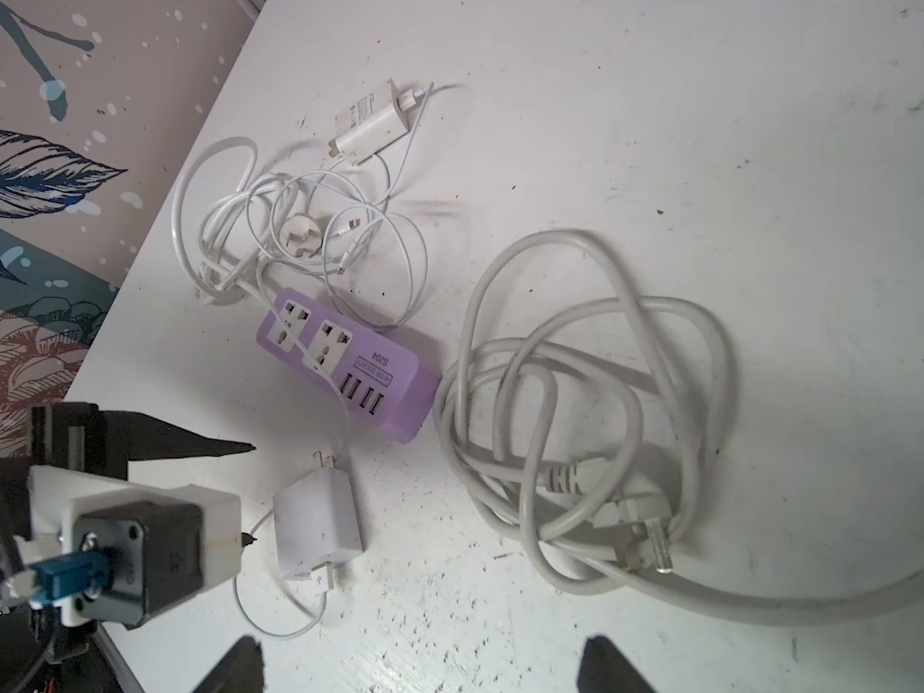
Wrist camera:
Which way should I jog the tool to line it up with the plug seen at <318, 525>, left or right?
Left
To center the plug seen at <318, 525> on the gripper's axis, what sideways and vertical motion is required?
Left: 6.0 cm / down: 10.6 cm
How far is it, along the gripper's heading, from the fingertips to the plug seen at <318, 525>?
15.6 cm
